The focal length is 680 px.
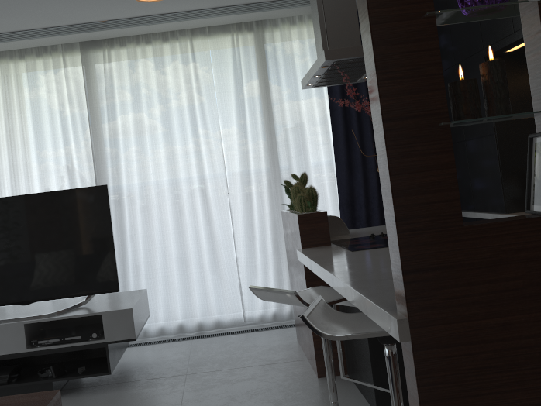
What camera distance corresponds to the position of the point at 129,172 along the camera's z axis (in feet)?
18.7

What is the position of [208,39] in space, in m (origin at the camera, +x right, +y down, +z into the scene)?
(-0.53, -1.40, 5.79)

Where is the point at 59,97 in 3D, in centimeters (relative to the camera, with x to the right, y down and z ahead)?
(-179, -89, 565)

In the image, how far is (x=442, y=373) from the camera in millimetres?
1838

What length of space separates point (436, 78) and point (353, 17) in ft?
8.81

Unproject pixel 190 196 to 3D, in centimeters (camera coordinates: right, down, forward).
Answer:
(-68, -6, 576)

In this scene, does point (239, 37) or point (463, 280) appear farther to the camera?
point (239, 37)

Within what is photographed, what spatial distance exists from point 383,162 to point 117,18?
374cm

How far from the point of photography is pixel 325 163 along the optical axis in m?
5.88

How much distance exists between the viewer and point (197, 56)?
5.77 m

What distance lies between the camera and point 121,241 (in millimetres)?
5683

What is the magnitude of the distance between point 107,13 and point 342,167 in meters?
2.29

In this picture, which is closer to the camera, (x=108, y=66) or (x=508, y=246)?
(x=508, y=246)

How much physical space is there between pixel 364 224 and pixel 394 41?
4.06 meters

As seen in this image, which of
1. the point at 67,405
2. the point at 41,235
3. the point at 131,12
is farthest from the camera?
the point at 131,12

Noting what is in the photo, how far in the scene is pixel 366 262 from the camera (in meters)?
3.10

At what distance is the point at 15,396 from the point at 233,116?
3.30m

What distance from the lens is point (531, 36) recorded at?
1911 millimetres

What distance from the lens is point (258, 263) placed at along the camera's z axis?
5.84 meters

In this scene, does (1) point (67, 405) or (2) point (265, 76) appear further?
(2) point (265, 76)

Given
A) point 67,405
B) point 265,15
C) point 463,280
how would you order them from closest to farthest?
point 463,280, point 67,405, point 265,15

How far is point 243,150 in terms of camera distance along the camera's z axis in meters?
5.74

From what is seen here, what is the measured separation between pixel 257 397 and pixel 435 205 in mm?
2335
